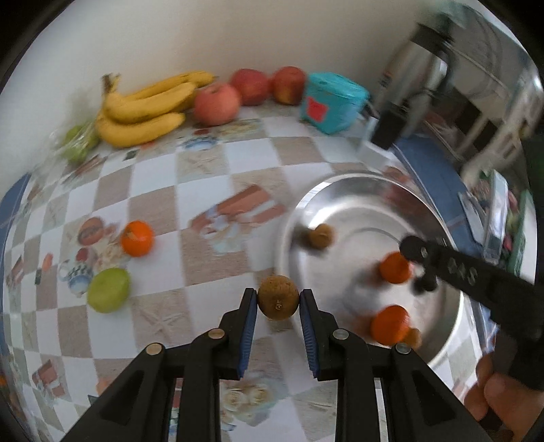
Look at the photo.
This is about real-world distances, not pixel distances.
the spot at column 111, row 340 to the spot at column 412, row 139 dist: 61 centimeters.
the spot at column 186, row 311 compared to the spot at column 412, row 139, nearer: The spot at column 186, row 311.
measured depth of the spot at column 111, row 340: 15 centimeters.
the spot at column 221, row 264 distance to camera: 20 centimeters.
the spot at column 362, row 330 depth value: 18 centimeters.
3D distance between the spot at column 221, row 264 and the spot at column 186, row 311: 6 centimeters.
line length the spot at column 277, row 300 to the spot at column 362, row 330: 12 centimeters.
